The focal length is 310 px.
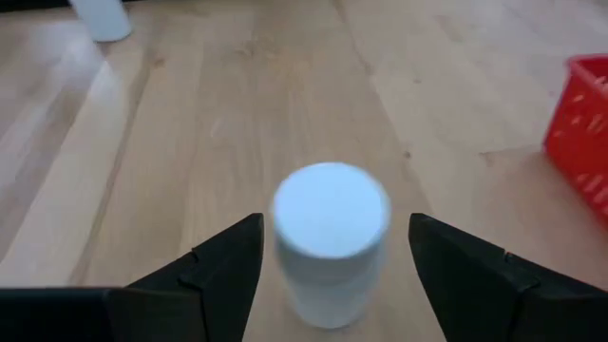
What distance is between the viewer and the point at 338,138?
0.212m

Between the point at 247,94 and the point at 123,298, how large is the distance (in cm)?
22.6

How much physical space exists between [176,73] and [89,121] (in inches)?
3.14

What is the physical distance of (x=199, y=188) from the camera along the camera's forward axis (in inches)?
7.40

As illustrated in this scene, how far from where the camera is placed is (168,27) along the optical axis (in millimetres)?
330

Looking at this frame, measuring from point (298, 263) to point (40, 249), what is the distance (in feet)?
0.525

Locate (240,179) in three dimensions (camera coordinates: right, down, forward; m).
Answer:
(-0.040, 0.004, 0.192)

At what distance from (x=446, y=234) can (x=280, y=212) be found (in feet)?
0.159

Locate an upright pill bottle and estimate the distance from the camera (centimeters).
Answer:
[331,237], 9.0 centimeters

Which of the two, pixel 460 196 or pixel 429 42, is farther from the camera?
pixel 429 42

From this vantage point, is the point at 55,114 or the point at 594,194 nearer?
the point at 594,194

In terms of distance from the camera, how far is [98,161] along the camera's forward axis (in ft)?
0.676

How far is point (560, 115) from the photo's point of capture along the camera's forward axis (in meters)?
0.176

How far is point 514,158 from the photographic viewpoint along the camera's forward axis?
0.641ft

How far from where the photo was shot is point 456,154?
19.9cm

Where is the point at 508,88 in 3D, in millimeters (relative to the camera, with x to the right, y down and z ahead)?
(162, -67, 242)

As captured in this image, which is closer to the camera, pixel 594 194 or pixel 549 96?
pixel 594 194

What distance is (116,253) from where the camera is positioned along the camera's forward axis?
162 millimetres
